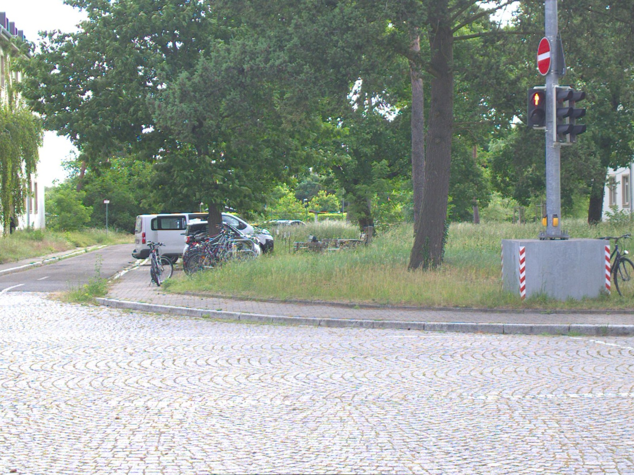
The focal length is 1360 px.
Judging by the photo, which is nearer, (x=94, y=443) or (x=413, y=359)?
(x=94, y=443)

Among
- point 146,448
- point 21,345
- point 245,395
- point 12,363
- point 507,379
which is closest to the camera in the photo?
point 146,448

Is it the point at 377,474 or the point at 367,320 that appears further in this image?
the point at 367,320

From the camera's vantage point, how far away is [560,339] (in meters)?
17.8

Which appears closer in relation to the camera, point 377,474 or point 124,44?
point 377,474

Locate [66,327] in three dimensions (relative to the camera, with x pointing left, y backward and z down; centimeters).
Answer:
(366, -1981, 131)

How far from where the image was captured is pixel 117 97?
40487 millimetres

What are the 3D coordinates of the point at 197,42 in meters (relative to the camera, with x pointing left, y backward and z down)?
(3.53, -39.88, -5.71)

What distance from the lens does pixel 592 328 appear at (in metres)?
18.6

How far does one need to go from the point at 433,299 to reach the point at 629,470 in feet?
45.1

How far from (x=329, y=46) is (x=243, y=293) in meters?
4.77

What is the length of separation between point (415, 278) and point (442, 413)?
52.8 feet

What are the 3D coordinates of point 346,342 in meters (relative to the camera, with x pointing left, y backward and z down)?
(-0.36, -16.65, 1.28)

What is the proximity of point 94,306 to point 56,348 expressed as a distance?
943 centimetres

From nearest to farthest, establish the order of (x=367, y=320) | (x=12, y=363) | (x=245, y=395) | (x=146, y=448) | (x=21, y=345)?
(x=146, y=448) < (x=245, y=395) < (x=12, y=363) < (x=21, y=345) < (x=367, y=320)

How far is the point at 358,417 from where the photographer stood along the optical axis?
10.5 meters

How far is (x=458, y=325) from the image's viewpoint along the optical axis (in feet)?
63.6

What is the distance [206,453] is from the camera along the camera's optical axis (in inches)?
356

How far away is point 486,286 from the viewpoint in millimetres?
23126

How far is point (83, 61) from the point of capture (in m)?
41.1

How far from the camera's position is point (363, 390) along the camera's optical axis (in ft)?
39.5

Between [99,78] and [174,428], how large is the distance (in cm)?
3241

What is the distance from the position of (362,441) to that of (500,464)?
124 cm
